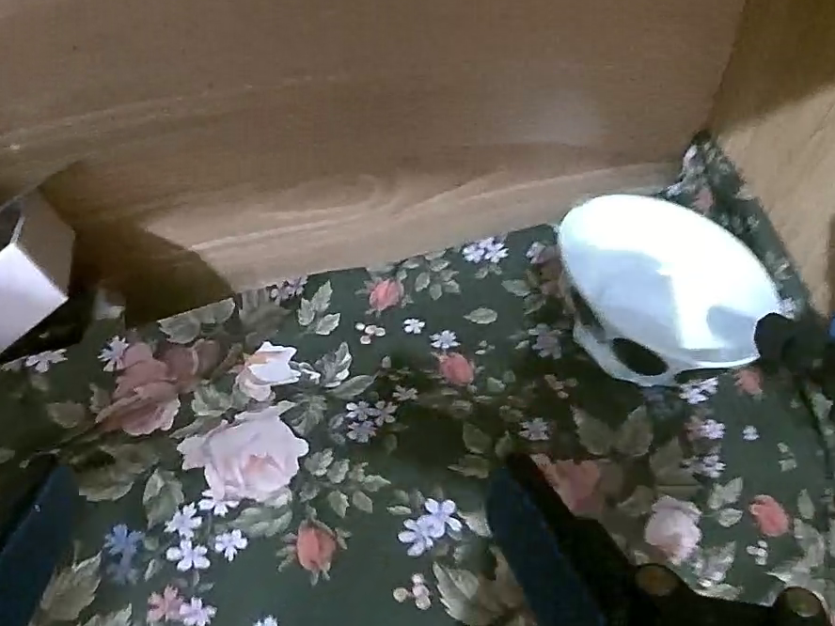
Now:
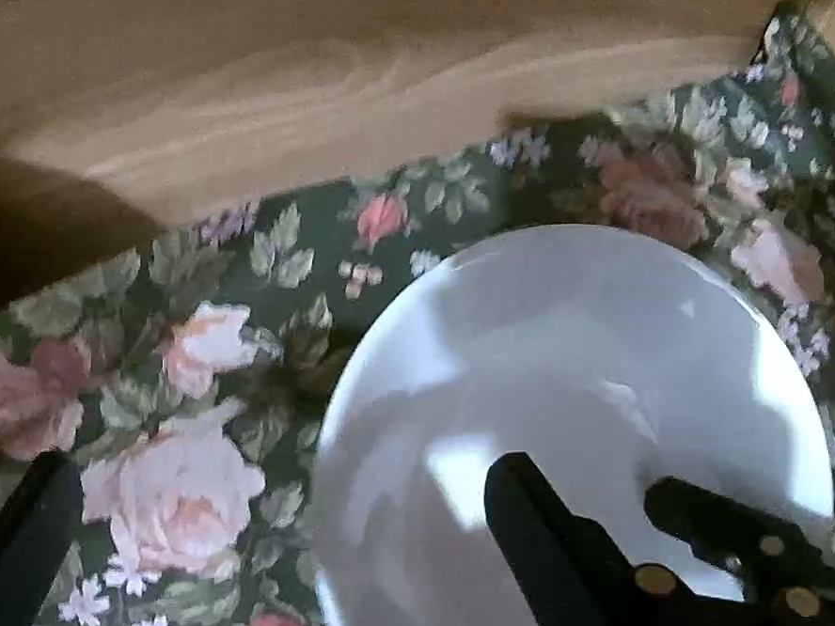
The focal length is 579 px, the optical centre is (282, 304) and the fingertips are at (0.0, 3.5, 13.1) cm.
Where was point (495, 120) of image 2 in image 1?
[469, 230]
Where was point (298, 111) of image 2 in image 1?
[335, 219]
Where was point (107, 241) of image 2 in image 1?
[199, 297]
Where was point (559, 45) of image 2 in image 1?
[517, 177]
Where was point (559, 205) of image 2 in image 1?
[510, 290]
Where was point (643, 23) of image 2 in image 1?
[583, 158]
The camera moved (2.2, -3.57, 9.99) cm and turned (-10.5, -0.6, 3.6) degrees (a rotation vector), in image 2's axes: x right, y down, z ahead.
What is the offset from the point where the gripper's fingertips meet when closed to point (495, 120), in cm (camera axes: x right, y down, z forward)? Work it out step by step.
Same point in image 1: (469, 230)
Lens distortion: too large to triangulate
Estimated depth ≈ 22.9 cm
Right of the camera ≈ 9.2 cm
Down from the camera ≈ -7.9 cm
From the fingertips = (right, down, depth) − fingertips = (9.2, -7.9, 22.9) − (0.0, 3.5, 13.1) = (9.2, -11.4, 9.8) cm
Between the fingers? no
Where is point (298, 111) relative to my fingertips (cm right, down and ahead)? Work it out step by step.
Same point in image 1: (335, 219)
Lens distortion: small
Without the rotation = (335, 219) rotated by (10.5, 0.6, -3.6) degrees = (335, 103)
Disparity in x = 335 − 298 = 37 px
Pixels from centre = 335 − 282 = 53 px
Depth = (focal length × move right − pixels from centre × move ahead) ÷ disparity = (579 × 2.2 − 53 × 9.99) ÷ 37 = (1273.8 − 529.47) ÷ 37 = 744.33 ÷ 37 = 20.1 cm
Right of the camera ≈ 0.6 cm
Down from the camera ≈ -6.9 cm
From the fingertips = (right, down, depth) − fingertips = (0.6, -6.9, 20.1) − (0.0, 3.5, 13.1) = (0.6, -10.4, 7.0) cm
Between the fingers? no
